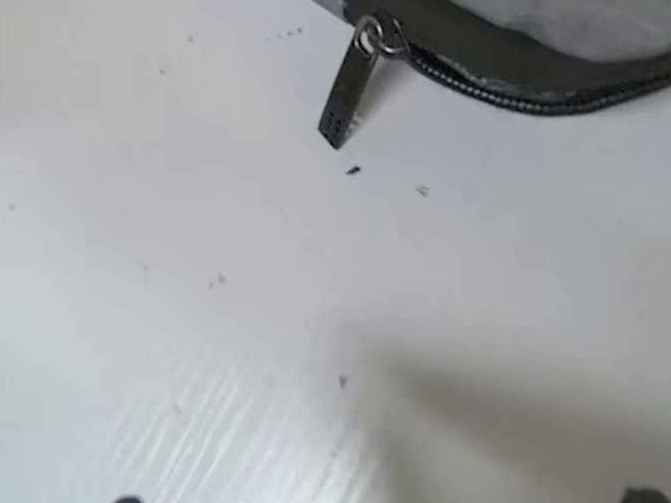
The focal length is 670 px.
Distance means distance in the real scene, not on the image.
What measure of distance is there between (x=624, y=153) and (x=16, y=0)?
189 mm

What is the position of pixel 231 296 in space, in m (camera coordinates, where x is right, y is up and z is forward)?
(-0.026, -0.010, 0.174)

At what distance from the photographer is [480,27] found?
0.136 metres

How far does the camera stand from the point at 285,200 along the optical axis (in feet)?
0.570

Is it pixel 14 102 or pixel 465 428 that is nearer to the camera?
pixel 465 428

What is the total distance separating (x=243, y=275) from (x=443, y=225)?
0.172 feet

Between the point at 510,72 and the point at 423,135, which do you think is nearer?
the point at 510,72

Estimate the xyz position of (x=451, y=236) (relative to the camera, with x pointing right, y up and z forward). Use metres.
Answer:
(0.028, 0.004, 0.159)

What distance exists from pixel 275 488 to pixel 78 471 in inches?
2.09

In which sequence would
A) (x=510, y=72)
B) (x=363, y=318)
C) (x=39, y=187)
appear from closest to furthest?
(x=510, y=72) < (x=363, y=318) < (x=39, y=187)

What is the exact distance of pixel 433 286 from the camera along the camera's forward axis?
0.159 meters

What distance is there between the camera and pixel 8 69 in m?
0.210

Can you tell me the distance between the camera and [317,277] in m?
0.168

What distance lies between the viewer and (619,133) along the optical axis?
150 millimetres

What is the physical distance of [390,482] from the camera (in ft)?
0.512

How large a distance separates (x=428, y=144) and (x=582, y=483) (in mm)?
77

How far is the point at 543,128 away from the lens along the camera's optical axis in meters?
0.155

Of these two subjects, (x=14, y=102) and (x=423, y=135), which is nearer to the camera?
(x=423, y=135)

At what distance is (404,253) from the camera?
0.531 ft

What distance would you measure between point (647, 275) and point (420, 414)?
57 millimetres

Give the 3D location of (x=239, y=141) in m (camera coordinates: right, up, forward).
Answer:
(-0.025, 0.028, 0.180)

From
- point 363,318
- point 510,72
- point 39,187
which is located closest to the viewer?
point 510,72

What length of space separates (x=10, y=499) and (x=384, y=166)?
124 millimetres
